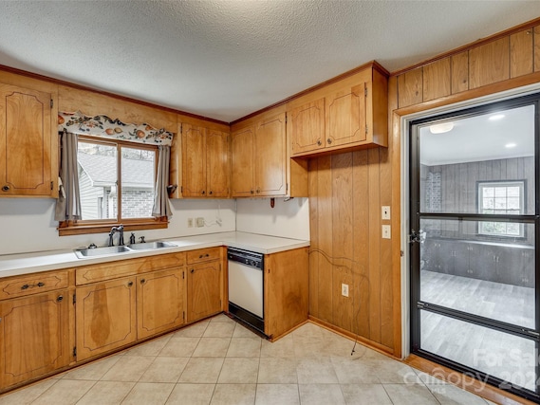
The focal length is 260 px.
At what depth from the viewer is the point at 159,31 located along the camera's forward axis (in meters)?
1.62

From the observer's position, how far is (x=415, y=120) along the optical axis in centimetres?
218

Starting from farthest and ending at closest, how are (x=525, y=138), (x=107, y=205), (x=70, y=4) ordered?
(x=107, y=205) > (x=525, y=138) > (x=70, y=4)

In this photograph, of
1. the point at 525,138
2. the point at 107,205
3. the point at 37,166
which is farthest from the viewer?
the point at 107,205

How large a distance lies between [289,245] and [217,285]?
1001 millimetres

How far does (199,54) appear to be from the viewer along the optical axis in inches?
73.7

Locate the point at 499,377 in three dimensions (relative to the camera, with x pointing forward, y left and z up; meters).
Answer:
(1.84, -1.62, -1.24)

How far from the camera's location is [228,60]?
6.41 feet

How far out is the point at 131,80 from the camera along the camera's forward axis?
225cm

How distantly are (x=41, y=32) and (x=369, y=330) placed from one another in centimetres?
333

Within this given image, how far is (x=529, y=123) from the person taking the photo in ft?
5.63

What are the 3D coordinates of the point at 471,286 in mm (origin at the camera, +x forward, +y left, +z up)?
(1989, -1537, -645)

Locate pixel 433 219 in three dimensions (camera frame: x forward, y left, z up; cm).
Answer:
(214, -134, -14)

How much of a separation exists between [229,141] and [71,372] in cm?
280

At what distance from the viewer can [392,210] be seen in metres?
2.20

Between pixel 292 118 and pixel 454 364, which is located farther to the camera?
pixel 292 118

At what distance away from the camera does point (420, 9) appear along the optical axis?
4.84ft

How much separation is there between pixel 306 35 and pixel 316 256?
6.72 ft

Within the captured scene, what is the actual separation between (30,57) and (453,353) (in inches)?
154

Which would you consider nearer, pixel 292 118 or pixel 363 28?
pixel 363 28

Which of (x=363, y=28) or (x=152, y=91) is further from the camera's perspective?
(x=152, y=91)

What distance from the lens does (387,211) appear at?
2.23 m

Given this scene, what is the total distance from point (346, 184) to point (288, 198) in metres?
0.73
